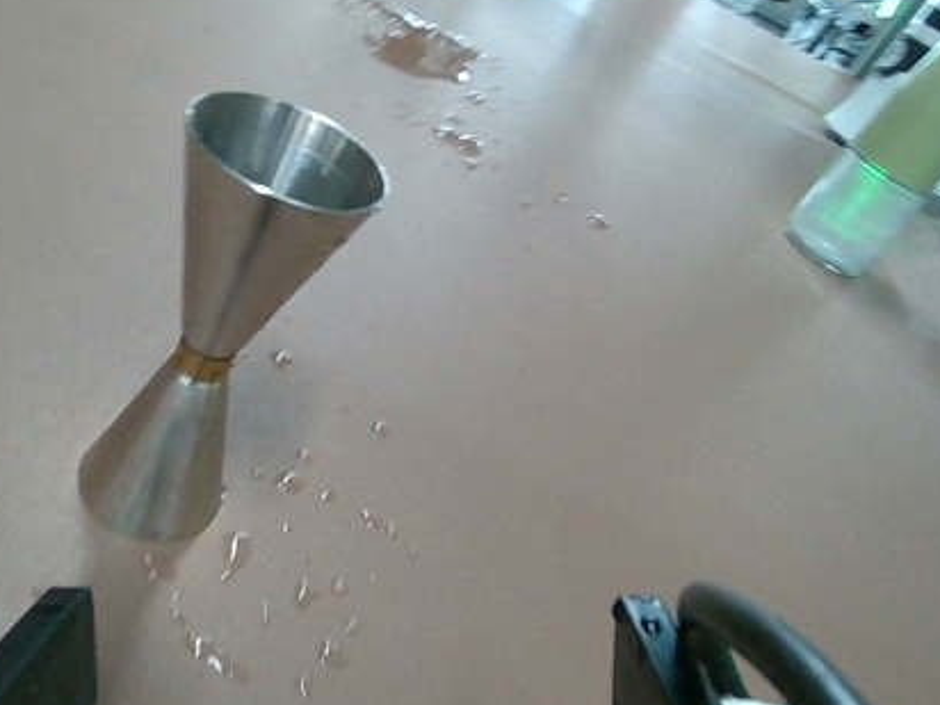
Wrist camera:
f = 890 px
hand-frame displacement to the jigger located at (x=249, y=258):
left 25 mm, then up 69 mm, then forward 34 mm
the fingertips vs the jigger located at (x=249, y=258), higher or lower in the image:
lower
